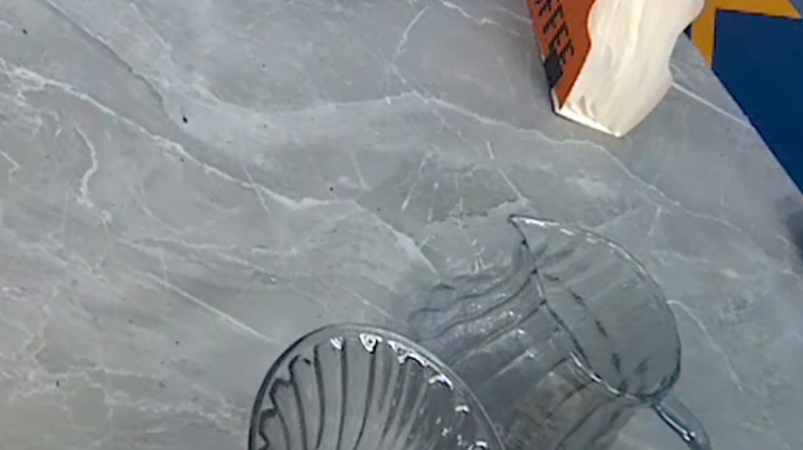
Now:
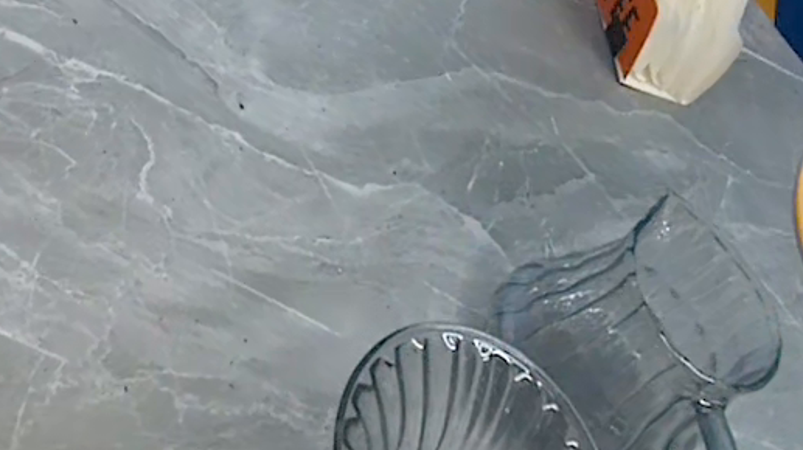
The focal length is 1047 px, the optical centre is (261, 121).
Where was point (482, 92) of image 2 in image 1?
[420, 116]
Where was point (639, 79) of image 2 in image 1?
[574, 111]
